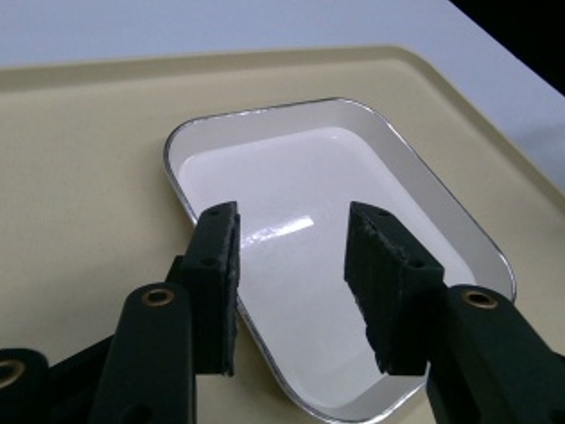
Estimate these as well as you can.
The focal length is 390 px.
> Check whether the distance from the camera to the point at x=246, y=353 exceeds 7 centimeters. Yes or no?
Yes
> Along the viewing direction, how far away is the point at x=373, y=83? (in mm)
322 millimeters
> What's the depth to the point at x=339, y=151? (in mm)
257 millimeters
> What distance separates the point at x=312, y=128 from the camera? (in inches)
10.2 inches
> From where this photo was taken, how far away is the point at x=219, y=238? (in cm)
8.5 centimeters
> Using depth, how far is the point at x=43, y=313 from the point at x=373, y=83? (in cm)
28.3 centimeters
